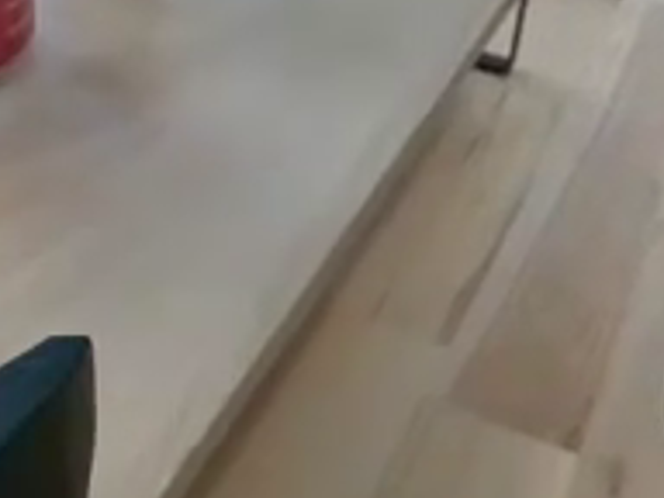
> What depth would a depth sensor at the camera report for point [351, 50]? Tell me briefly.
It's 36.5 cm away.
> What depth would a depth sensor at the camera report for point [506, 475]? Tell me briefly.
It's 29.9 cm away.
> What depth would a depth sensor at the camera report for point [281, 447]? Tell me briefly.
It's 29.7 cm away.
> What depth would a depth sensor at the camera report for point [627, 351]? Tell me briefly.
It's 34.1 cm away.
